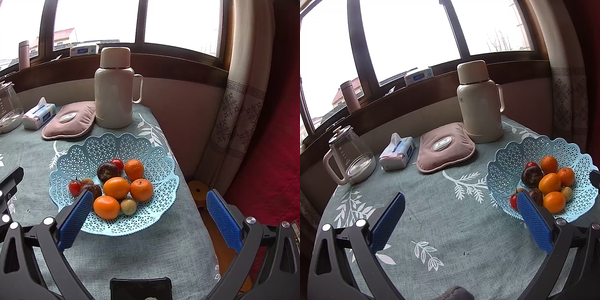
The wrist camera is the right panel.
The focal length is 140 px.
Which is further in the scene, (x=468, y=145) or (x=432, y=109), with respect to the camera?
(x=432, y=109)

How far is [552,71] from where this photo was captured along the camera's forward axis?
60.3cm

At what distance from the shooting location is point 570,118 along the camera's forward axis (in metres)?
0.631

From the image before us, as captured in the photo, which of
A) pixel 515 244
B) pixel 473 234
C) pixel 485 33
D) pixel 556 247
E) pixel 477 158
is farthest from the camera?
pixel 485 33

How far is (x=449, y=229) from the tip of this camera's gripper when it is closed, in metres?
0.140

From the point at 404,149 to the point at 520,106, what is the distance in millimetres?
651

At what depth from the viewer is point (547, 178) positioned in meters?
0.201

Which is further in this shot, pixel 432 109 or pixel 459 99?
pixel 432 109

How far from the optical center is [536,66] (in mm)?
607

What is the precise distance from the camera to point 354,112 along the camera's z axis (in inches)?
21.44

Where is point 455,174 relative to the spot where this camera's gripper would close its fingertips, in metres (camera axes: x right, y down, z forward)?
(0.003, 0.022, 0.209)

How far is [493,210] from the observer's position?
0.229 metres

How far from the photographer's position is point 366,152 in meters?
0.479

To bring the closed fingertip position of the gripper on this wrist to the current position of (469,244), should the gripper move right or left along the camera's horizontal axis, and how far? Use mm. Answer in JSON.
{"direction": "right", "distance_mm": 20}

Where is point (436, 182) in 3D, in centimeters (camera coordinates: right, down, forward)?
(-3.4, 7.8, 33.6)

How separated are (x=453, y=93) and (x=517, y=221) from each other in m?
0.566

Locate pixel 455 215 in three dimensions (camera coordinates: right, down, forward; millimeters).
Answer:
(10, 121, 246)

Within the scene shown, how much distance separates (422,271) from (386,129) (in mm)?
586

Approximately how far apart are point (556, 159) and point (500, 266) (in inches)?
9.65

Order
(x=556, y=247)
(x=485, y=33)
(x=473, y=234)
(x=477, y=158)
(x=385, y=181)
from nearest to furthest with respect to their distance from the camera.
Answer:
1. (x=556, y=247)
2. (x=473, y=234)
3. (x=477, y=158)
4. (x=385, y=181)
5. (x=485, y=33)

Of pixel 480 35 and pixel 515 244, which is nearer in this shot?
pixel 515 244

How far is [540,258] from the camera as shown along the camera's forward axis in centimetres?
12.5

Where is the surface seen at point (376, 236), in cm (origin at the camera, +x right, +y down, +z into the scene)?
(-4.5, 5.0, 6.4)

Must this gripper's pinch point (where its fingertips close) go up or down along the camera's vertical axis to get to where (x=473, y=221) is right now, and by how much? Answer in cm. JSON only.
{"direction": "down", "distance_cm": 8.8}

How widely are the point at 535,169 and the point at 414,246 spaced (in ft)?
0.866

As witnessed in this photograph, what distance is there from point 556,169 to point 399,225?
1.132ft

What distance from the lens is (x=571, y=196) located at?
0.551 ft
